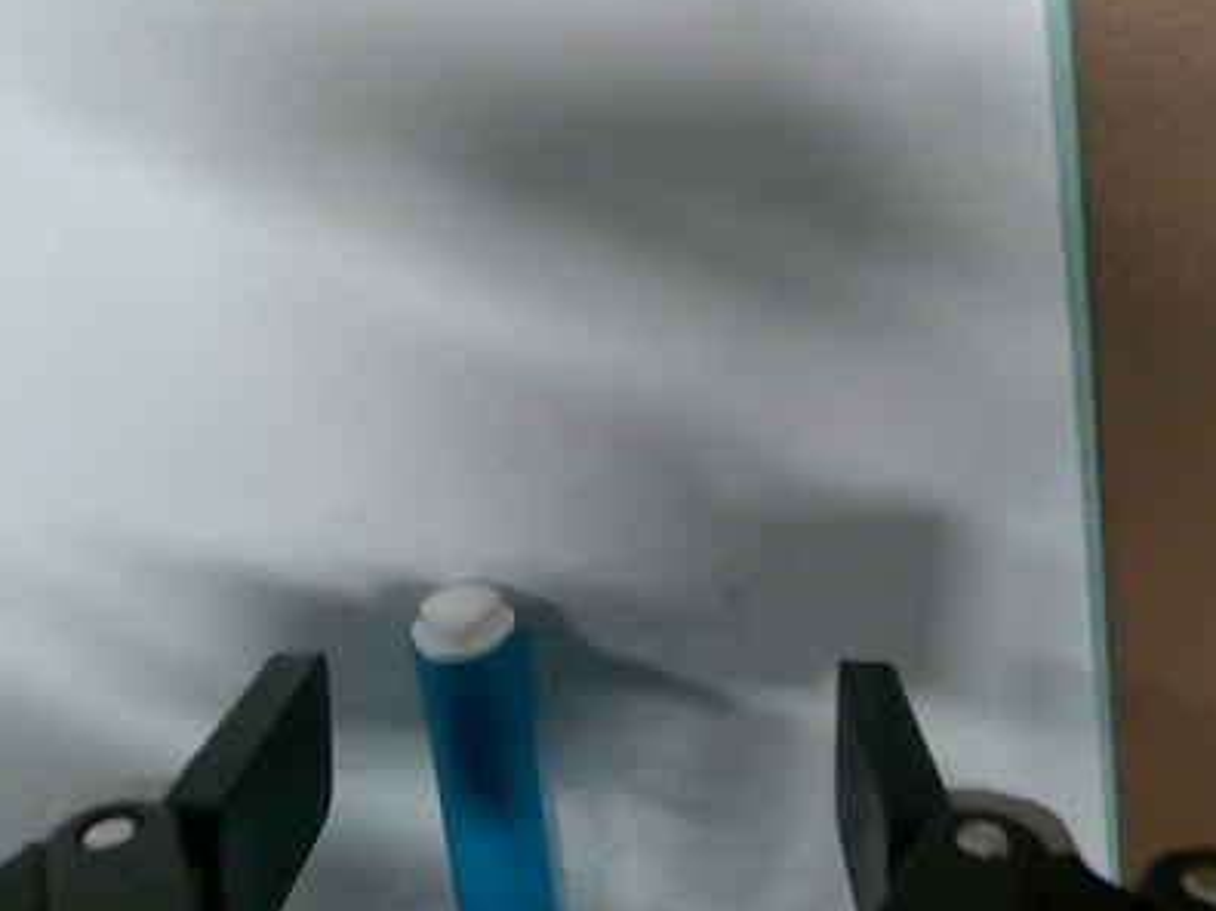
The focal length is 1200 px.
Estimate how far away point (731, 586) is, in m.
0.180
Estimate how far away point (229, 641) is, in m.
0.187
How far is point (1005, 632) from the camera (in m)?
0.180
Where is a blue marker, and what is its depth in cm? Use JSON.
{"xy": [491, 801], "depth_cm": 17.7}
